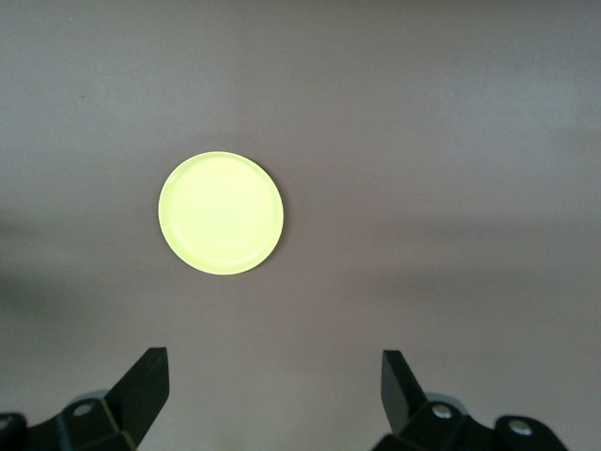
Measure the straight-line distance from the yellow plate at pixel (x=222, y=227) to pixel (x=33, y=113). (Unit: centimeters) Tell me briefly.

A string stretched from the yellow plate at pixel (x=222, y=227) to pixel (x=33, y=113) would measure 31.8 centimeters.

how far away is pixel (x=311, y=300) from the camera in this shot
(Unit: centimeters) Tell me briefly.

In camera coordinates, pixel (x=311, y=300) has a depth of 58.2 centimeters.

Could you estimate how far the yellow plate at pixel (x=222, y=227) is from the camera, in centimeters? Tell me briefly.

The yellow plate at pixel (x=222, y=227) lies at roughly 55.4 centimeters from the camera.

